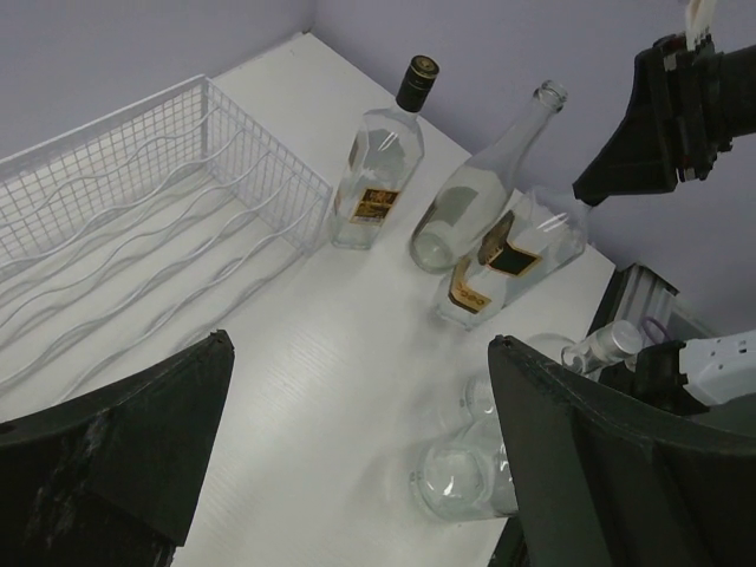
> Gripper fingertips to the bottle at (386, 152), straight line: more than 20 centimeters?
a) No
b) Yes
b) Yes
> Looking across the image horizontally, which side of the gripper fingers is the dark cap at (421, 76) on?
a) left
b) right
b) right
